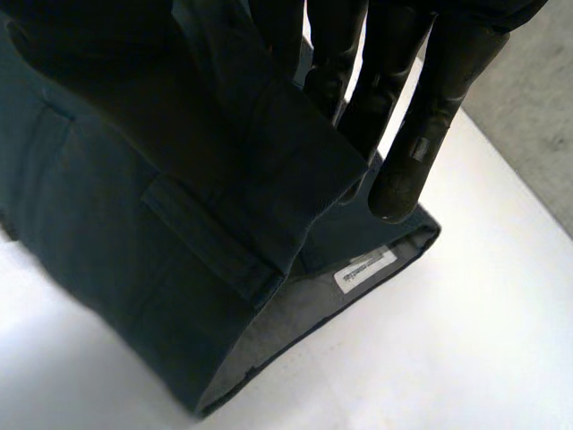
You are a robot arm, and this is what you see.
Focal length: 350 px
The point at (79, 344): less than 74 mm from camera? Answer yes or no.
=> No
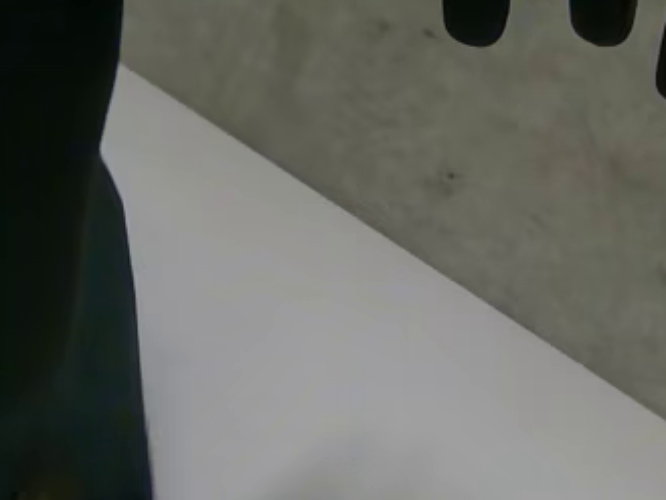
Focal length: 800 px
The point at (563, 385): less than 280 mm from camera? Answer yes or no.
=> No
